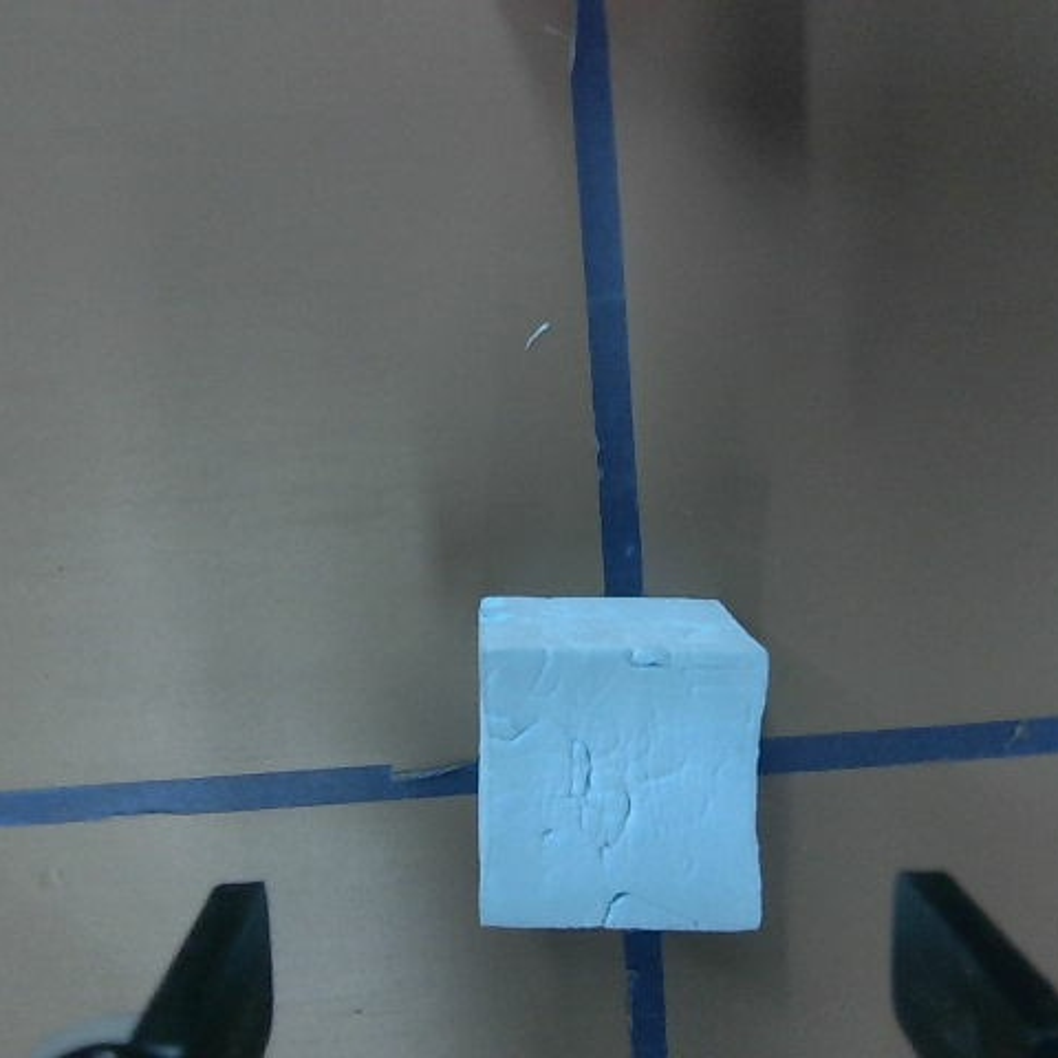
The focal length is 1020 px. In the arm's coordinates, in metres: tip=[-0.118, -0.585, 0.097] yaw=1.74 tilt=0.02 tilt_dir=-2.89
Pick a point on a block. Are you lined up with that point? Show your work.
Block: at (618, 704)
Going straight down, the gripper lands at: (558, 791)
Offset right in the image ~ 0.013 m
Offset up in the image ~ 0.018 m
Image right, in the arm's axes = (cos(yaw), sin(yaw)) = (cos(1.74), sin(1.74)) = (-0.168, 0.986)
Image up, in the arm's axes = (-sin(yaw), cos(yaw)) = (-0.986, -0.168)
Move = offset right * image right + offset up * image up = 0.013 * (-0.168, 0.986) + 0.018 * (-0.986, -0.168) = (-0.020, 0.010) m
Target = tip + move = (-0.118, -0.585) + (-0.020, 0.010) = (-0.138, -0.575) m
Length of the move = sqrt((-0.020)**2 + 0.010**2) = 0.022 m
Lined up (within 0.02 m)? 0.022 >= 0.02, so no
